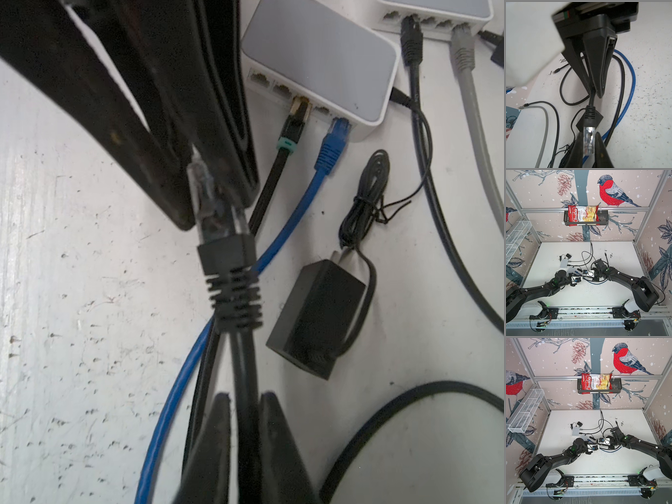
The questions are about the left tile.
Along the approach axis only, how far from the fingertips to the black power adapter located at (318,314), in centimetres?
6.1 cm
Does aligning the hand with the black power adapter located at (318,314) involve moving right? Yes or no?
yes
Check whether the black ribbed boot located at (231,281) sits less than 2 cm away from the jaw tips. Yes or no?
no
